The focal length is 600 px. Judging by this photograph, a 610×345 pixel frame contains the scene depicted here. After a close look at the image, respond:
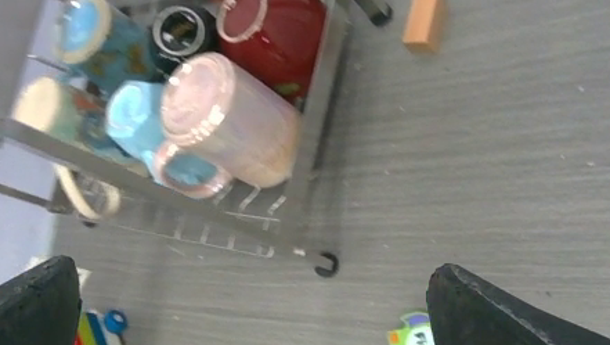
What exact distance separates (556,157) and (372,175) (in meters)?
0.163

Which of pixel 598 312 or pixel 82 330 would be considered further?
pixel 82 330

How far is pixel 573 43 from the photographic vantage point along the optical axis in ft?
1.690

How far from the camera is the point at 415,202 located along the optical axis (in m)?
0.548

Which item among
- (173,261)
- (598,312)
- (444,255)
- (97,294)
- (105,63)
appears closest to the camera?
(598,312)

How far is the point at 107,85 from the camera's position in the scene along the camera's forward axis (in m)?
0.672

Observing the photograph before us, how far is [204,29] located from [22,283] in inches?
18.79

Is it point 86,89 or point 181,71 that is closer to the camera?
point 181,71

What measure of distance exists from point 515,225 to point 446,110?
125 millimetres

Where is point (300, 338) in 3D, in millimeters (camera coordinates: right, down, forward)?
(-5, 160, 567)

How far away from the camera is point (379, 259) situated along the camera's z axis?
1.800 ft

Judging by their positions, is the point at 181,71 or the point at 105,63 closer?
the point at 181,71

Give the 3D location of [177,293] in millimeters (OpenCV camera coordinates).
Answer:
(-146, 138, 672)

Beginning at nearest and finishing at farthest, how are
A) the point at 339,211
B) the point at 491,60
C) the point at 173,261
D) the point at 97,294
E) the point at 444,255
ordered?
the point at 444,255 → the point at 491,60 → the point at 339,211 → the point at 173,261 → the point at 97,294

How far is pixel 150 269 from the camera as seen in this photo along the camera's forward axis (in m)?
0.708

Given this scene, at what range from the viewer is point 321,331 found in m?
0.559

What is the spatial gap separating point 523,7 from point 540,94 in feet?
0.284

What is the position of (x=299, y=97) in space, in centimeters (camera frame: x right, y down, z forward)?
(-0.7, -7.2, 58.9)

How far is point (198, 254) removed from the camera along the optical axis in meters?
0.672

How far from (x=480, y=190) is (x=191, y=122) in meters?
0.250

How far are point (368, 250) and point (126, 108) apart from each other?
26.4 centimetres

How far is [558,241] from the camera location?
0.472 metres

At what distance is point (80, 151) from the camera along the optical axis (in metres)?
0.333
